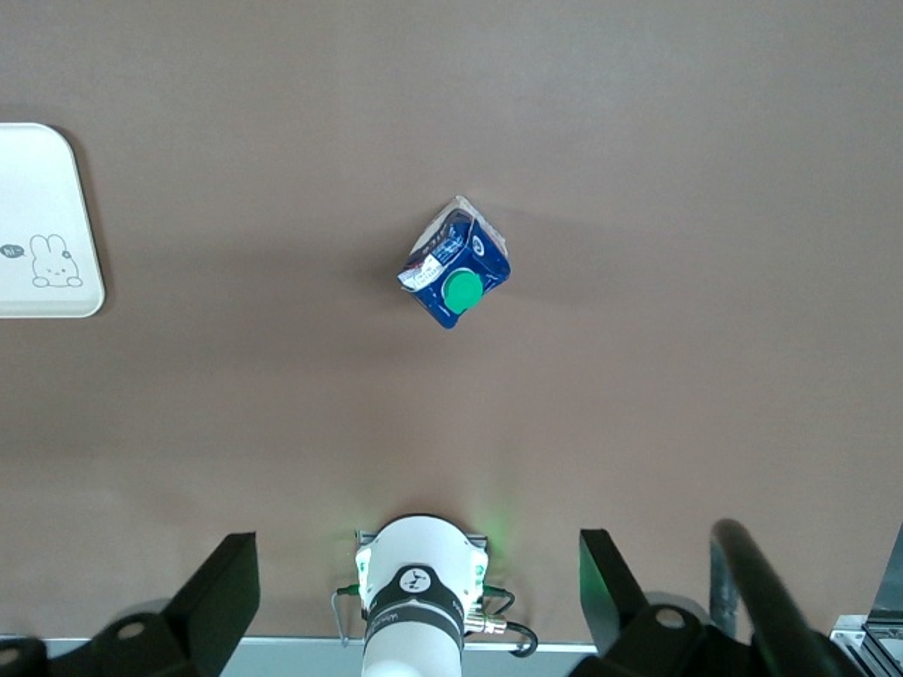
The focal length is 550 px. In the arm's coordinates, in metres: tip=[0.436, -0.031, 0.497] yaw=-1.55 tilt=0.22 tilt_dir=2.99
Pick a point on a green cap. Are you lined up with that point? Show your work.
Green cap: at (462, 289)
Going straight down, the gripper lands at: (451, 293)
Error right in the picture ≈ 0.008 m
Error up in the picture ≈ 0.003 m
Picture right, in the arm's axes = (cos(yaw), sin(yaw)) = (cos(-1.55), sin(-1.55)) = (0.021, -1.000)
Picture up, in the arm's axes = (-sin(yaw), cos(yaw)) = (1.000, 0.021)
Move = error right × picture right + error up × picture up = 0.008 × (0.021, -1.000) + 0.003 × (1.000, 0.021) = (0.003, -0.008) m
Goal = tip + move = (0.436, -0.031) + (0.003, -0.008) = (0.439, -0.039) m
Distance to move = √(0.003² + (-0.008)²) = 0.009 m
Lined up (within 0.02 m)? 0.009 < 0.02, so yes
